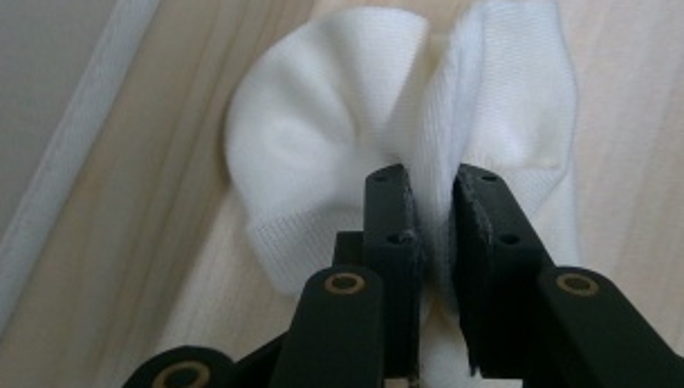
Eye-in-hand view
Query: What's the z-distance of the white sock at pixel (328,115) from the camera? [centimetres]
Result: 9.7
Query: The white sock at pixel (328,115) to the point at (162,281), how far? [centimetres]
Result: 6.1
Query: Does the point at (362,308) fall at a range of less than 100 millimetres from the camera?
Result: yes
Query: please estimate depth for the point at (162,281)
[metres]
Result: 0.124
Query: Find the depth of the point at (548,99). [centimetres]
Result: 10.5
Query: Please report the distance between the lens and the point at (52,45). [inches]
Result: 4.0
